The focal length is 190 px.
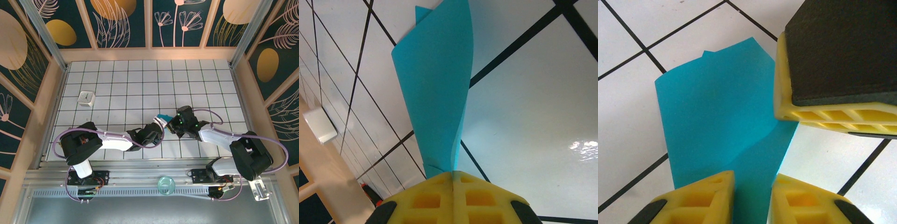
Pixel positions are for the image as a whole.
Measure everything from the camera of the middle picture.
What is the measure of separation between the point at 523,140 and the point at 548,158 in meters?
0.016

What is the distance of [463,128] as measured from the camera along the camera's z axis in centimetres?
13.6

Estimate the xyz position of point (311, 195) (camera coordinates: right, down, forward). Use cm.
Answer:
(-45.0, 26.7, 60.0)

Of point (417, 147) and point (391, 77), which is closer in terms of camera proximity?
point (391, 77)

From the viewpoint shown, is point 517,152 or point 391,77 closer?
point 517,152

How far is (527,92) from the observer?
0.301ft

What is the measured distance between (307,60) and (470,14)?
0.399 meters

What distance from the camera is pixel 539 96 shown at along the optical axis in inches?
3.48

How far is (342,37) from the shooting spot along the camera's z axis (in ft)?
0.675

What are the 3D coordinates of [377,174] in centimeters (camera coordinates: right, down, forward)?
(-14.8, 12.6, 38.2)

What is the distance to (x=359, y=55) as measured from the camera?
0.199 metres

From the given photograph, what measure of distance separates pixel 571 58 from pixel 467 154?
0.098m

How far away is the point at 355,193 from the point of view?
0.659 m

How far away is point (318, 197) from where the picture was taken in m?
0.607

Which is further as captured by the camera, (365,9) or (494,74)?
(365,9)

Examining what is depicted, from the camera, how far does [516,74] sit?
3.60 inches

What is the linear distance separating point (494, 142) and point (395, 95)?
0.110 meters
